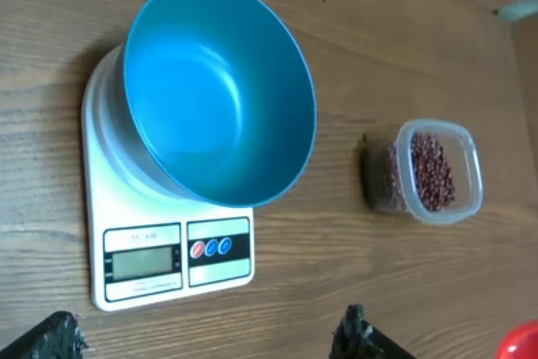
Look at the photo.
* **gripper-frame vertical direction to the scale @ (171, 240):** down
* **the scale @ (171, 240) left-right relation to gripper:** left
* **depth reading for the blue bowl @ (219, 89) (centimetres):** 38.1
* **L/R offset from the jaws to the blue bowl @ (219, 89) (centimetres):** right by 0.5
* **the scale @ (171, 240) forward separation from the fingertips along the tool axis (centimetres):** 23.2
